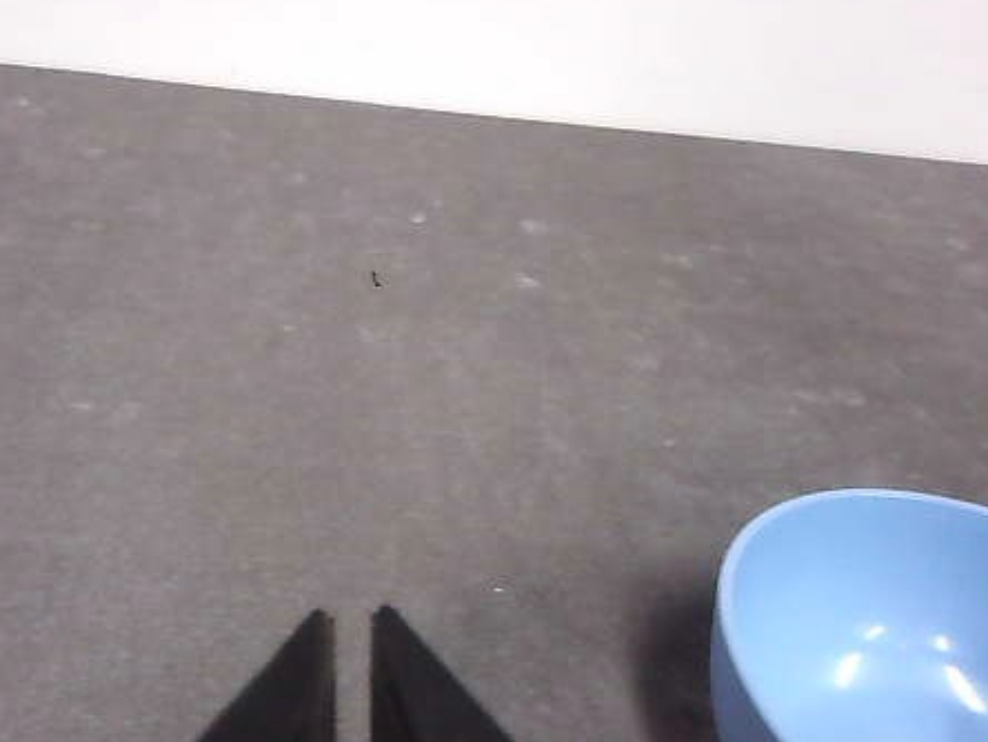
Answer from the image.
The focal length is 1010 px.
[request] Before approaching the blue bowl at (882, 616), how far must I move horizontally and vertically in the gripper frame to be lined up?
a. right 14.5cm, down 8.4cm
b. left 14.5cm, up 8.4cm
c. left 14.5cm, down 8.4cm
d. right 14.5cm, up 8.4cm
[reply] a. right 14.5cm, down 8.4cm
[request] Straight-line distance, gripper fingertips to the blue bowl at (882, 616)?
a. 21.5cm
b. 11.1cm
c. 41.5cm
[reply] a. 21.5cm
